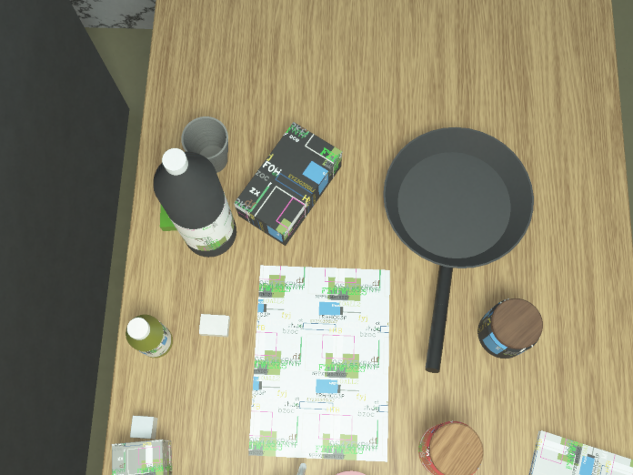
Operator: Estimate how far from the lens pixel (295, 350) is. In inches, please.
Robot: 46.4
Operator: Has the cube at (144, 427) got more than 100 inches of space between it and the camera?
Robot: No
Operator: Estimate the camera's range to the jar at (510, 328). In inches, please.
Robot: 42.7
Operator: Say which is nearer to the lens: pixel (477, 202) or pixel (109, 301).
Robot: pixel (477, 202)
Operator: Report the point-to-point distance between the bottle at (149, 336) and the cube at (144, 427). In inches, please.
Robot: 5.7
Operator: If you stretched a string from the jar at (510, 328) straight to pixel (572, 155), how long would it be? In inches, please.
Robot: 14.1
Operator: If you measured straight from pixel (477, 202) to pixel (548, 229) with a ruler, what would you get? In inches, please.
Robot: 4.8
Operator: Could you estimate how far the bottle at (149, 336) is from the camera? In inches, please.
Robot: 42.6
